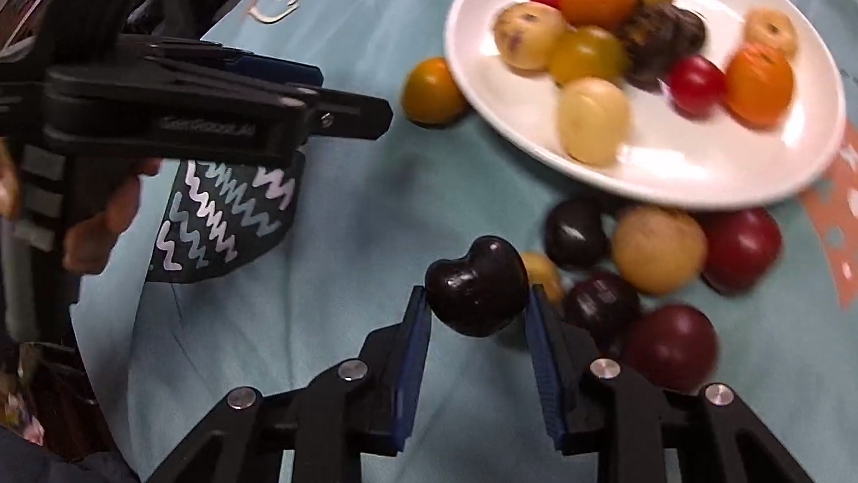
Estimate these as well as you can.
[request] If the dark heart-shaped fruit at pixel (476,292) were shoved straight toward the red fruit at pixel (671,345), which way would it slide in the camera's view, right or left?
[reply] right
[request] Would the right arm have the shorter reach to the white plate at pixel (716,162), if arms stood at the photo's left and right edges?
[reply] yes
[request] The white plate at pixel (716,162) lands on which side, right or left, if the image is flipped top-to-bottom?
[reply] right
[request] Sliding the tan fruit at pixel (660,246) straight sideways in the image until it meets the dark heart-shaped fruit at pixel (476,292), which direction would it travel: right or left?
[reply] left
